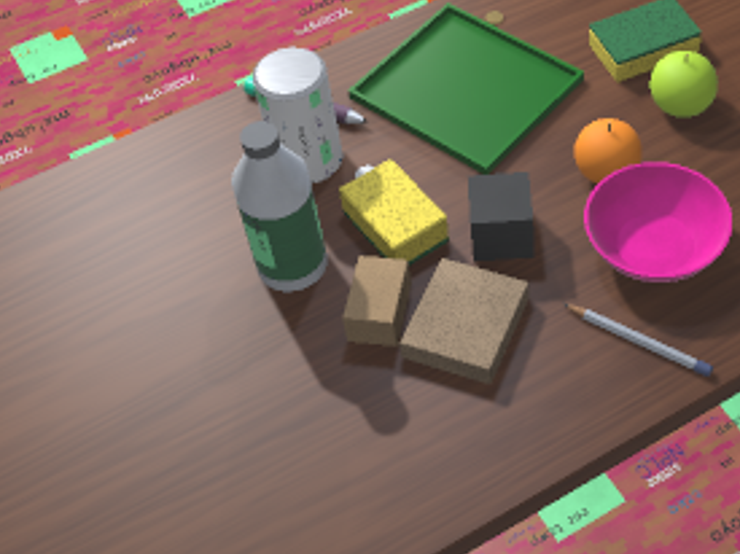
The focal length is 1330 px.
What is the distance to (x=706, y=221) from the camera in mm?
1167

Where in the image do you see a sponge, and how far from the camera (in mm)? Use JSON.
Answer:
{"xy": [644, 36], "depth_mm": 1294}

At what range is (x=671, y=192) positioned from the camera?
118.8cm

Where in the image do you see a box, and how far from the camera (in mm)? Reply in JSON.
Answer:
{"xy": [464, 321], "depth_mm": 1124}

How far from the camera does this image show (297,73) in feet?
3.88

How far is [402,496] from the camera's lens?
106.1 centimetres

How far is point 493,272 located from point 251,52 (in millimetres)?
1496

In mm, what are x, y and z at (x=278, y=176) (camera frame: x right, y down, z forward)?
(-74, -82, 1090)

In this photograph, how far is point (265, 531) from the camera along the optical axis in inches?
41.64

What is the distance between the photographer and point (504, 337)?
1111 millimetres

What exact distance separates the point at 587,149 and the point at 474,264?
5.80 inches

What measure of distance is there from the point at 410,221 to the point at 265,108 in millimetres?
165

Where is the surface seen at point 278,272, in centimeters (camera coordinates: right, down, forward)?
(-7.9, -0.4, 117.2)

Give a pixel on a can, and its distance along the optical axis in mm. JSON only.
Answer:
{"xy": [300, 108], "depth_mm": 1180}

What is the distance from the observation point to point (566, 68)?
1309 mm

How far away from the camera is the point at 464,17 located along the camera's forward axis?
1371 millimetres

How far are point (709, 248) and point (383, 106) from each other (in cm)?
35.3
